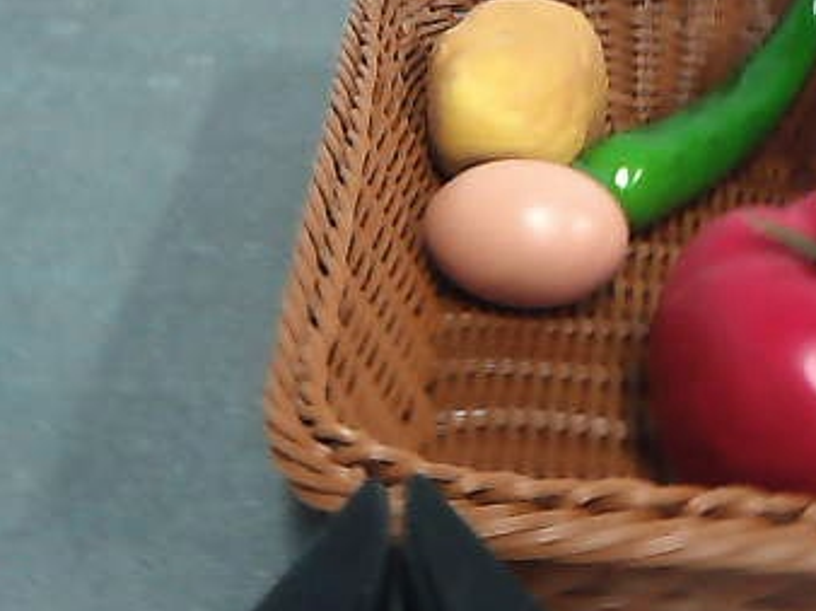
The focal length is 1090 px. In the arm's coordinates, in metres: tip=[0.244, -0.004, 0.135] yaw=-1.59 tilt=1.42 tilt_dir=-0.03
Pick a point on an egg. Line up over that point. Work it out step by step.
Egg: at (525, 233)
Going straight down, the gripper lands: below the image
Offset right in the image ≈ 0.039 m
Offset up in the image ≈ 0.179 m
Image right, in the arm's axes = (cos(yaw), sin(yaw)) = (cos(-1.59), sin(-1.59)) = (-0.019, -1.000)
Image up, in the arm's axes = (-sin(yaw), cos(yaw)) = (1.000, -0.019)
Move = offset right × image right + offset up × image up = 0.039 × (-0.019, -1.000) + 0.179 × (1.000, -0.019) = (0.178, -0.042) m
Goal = tip + move = (0.244, -0.004) + (0.178, -0.042) = (0.422, -0.046) m
Distance to move = √(0.178² + (-0.042)²) = 0.183 m
Lined up before moving (within 0.02 m)? 0.183 ≥ 0.02, so no
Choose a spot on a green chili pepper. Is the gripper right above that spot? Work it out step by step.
Green chili pepper: at (730, 107)
Going straight down, the gripper lands: below the image
Offset right in the image ≈ 0.118 m
Offset up in the image ≈ 0.263 m
Image right, in the arm's axes = (cos(yaw), sin(yaw)) = (cos(-1.59), sin(-1.59)) = (-0.019, -1.000)
Image up, in the arm's axes = (-sin(yaw), cos(yaw)) = (1.000, -0.019)
Move = offset right × image right + offset up × image up = 0.118 × (-0.019, -1.000) + 0.263 × (1.000, -0.019) = (0.261, -0.123) m
Goal = tip + move = (0.244, -0.004) + (0.261, -0.123) = (0.505, -0.127) m
Distance to move = √(0.261² + (-0.123)²) = 0.289 m
Lined up (within 0.02 m)? 0.289 ≥ 0.02, so no
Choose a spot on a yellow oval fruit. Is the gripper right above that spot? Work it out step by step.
Yellow oval fruit: at (515, 83)
Going straight down, the gripper lands: below the image
Offset right in the image ≈ 0.038 m
Offset up in the image ≈ 0.236 m
Image right, in the arm's axes = (cos(yaw), sin(yaw)) = (cos(-1.59), sin(-1.59)) = (-0.019, -1.000)
Image up, in the arm's axes = (-sin(yaw), cos(yaw)) = (1.000, -0.019)
Move = offset right × image right + offset up × image up = 0.038 × (-0.019, -1.000) + 0.236 × (1.000, -0.019) = (0.235, -0.042) m
Goal = tip + move = (0.244, -0.004) + (0.235, -0.042) = (0.479, -0.046) m
Distance to move = √(0.235² + (-0.042)²) = 0.239 m
Lined up (within 0.02 m)? 0.239 ≥ 0.02, so no
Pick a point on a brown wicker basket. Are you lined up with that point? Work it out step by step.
Brown wicker basket: at (404, 370)
Going straight down, the gripper lands: below the image
Offset right in the image ≈ 0.005 m
Offset up in the image ≈ 0.141 m
Image right, in the arm's axes = (cos(yaw), sin(yaw)) = (cos(-1.59), sin(-1.59)) = (-0.019, -1.000)
Image up, in the arm's axes = (-sin(yaw), cos(yaw)) = (1.000, -0.019)
Move = offset right × image right + offset up × image up = 0.005 × (-0.019, -1.000) + 0.141 × (1.000, -0.019) = (0.141, -0.008) m
Goal = tip + move = (0.244, -0.004) + (0.141, -0.008) = (0.385, -0.012) m
Distance to move = √(0.141² + (-0.008)²) = 0.141 m
Lined up (within 0.02 m)? 0.141 ≥ 0.02, so no
